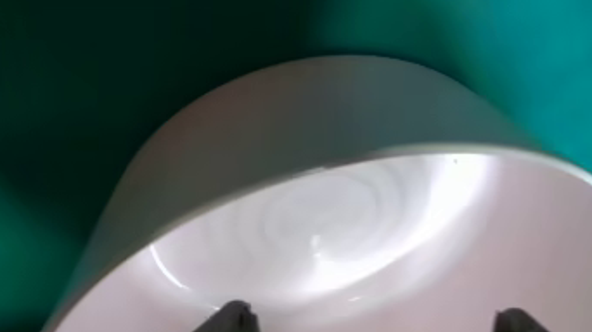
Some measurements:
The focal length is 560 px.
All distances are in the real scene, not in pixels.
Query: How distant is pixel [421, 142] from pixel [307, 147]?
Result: ~1.8 cm
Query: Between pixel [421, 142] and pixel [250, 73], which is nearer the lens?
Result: pixel [421, 142]
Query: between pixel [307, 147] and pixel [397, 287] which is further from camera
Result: pixel [397, 287]
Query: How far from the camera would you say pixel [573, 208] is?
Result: ~11.6 cm
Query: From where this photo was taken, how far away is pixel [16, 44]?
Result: ~10.9 cm
